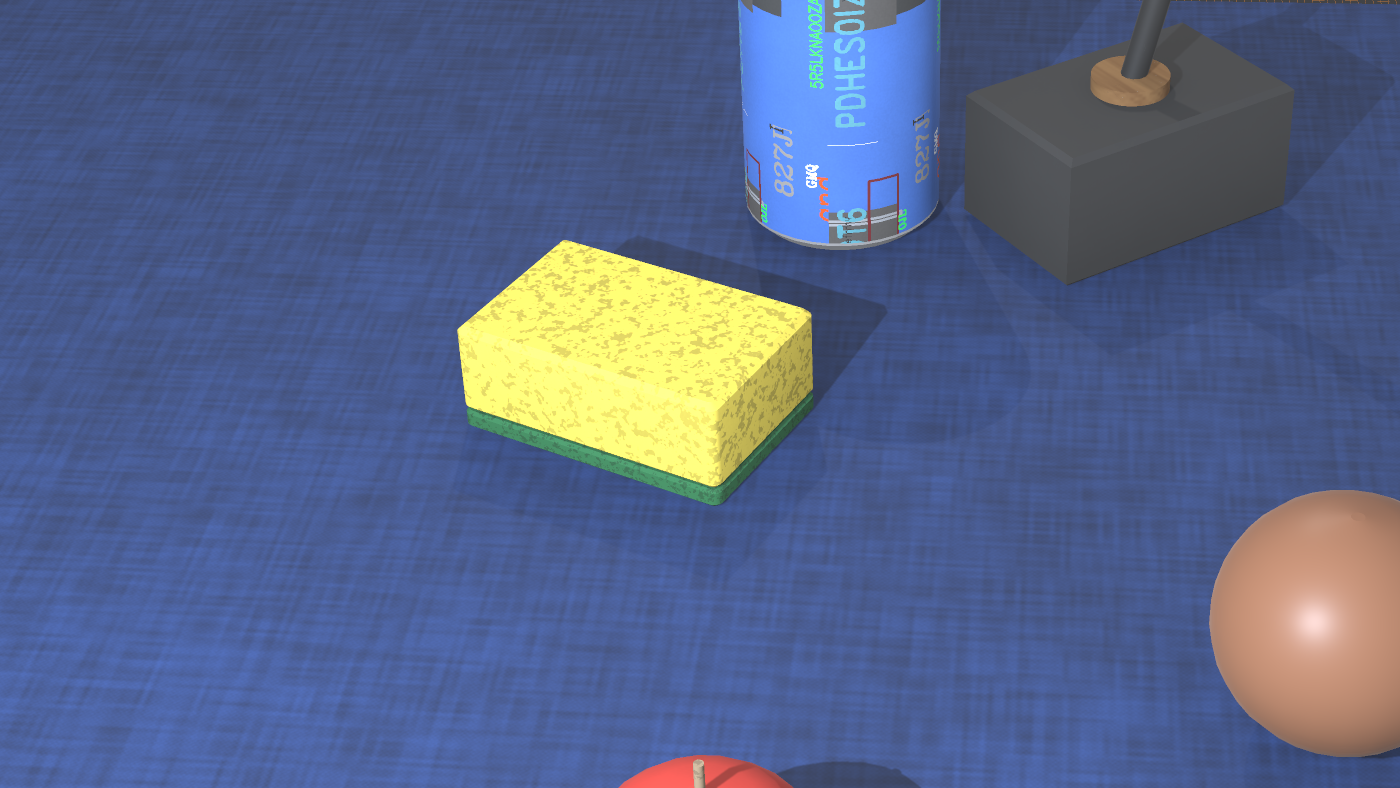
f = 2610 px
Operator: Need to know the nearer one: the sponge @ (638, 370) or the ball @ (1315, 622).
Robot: the ball
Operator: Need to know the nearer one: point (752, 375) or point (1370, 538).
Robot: point (1370, 538)
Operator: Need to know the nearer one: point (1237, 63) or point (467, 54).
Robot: point (1237, 63)
